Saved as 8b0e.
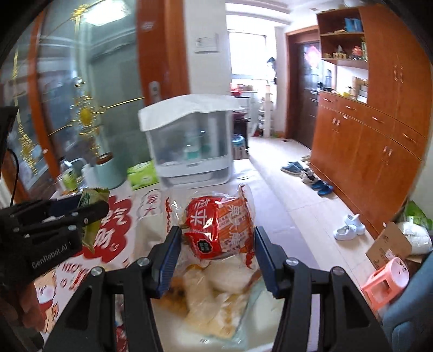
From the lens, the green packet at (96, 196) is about 151 mm away.
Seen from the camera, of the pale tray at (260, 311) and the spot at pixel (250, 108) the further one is the spot at pixel (250, 108).
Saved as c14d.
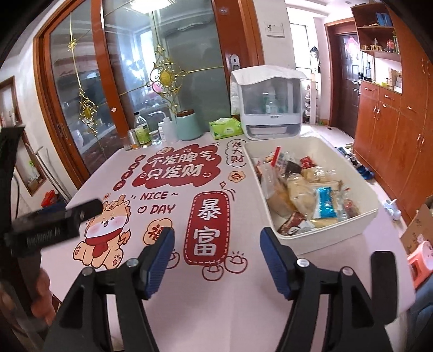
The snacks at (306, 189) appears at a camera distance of 281 mm.
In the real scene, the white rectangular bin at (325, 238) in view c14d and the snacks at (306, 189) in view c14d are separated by 100 mm, point to point.
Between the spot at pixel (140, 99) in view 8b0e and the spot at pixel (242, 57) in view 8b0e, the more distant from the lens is the spot at pixel (242, 57) in view 8b0e.
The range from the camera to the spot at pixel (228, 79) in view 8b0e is 536 mm.
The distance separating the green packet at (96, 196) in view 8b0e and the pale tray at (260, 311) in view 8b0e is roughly 327 mm.
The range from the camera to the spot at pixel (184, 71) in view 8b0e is 490 mm.
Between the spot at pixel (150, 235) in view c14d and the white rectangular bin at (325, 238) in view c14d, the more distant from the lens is the spot at pixel (150, 235) in view c14d.
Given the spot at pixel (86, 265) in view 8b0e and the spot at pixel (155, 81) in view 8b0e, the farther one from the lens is the spot at pixel (155, 81) in view 8b0e.
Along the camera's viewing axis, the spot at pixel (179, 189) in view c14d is 476 mm out.
